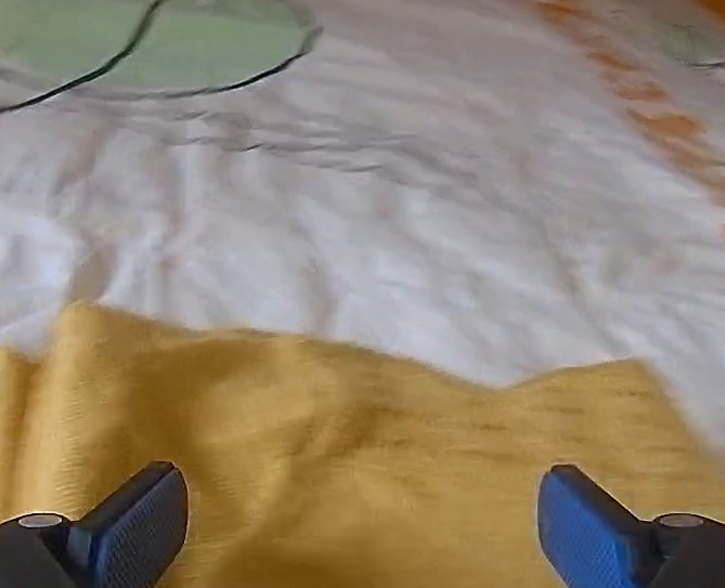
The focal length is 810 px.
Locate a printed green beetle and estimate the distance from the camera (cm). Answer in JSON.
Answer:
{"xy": [134, 16], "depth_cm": 44.7}

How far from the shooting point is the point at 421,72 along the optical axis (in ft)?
1.65

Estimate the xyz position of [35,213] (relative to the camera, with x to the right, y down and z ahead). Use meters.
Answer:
(-0.122, -0.030, 0.282)

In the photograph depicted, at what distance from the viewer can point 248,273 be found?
296 millimetres

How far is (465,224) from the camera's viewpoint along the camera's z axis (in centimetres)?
37.3

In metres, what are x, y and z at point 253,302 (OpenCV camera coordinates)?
(-0.039, 0.003, 0.285)

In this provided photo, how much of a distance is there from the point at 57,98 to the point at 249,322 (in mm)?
167

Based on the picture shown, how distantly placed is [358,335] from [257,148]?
0.13 meters

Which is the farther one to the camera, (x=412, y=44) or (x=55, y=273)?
(x=412, y=44)

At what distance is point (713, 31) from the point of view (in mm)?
975

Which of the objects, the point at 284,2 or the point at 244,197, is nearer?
the point at 244,197

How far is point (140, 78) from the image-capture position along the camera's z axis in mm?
394

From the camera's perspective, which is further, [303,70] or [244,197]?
[303,70]

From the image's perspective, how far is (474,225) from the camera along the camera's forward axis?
0.37 meters

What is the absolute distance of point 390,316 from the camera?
302 millimetres

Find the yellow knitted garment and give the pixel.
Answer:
[351, 506]

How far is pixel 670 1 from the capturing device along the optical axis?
103.0 centimetres

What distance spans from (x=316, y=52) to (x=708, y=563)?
43.7 centimetres

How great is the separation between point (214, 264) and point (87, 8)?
0.25 metres
